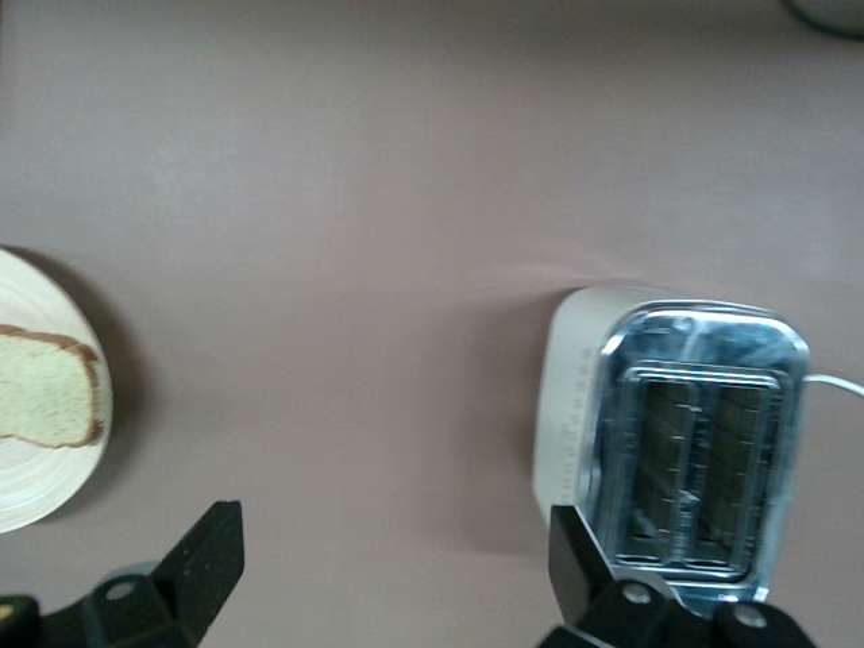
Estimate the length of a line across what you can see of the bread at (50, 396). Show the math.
Actual size ≈ 11.3 cm
Endpoints: (50, 334), (50, 447)
Size in pixels = 447 - 334 = 113 px
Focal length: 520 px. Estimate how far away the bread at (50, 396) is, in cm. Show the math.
Depth = focal length * actual size / size in pixels = 520 * 11.3 / 113 = 52.0 cm
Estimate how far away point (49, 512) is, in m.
0.53
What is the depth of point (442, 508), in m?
0.57
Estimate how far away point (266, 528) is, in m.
0.57
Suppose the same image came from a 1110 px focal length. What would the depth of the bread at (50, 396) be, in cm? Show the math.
Depth = focal length * actual size / size in pixels = 1110 * 11.3 / 113 = 111.0 cm
